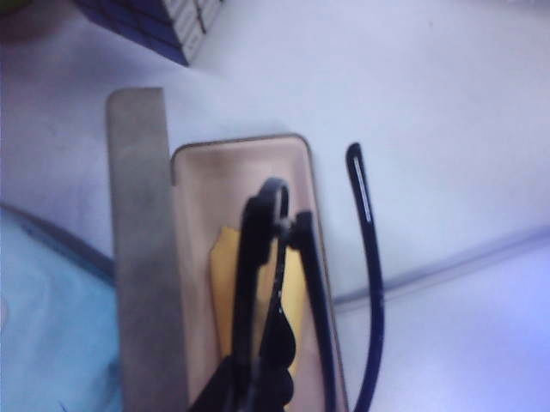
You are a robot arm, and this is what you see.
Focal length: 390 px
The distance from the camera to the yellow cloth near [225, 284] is 178 mm.
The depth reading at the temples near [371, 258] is 191 mm.
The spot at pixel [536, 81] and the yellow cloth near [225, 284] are 189 mm apart.
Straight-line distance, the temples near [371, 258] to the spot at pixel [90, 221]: 138 mm.
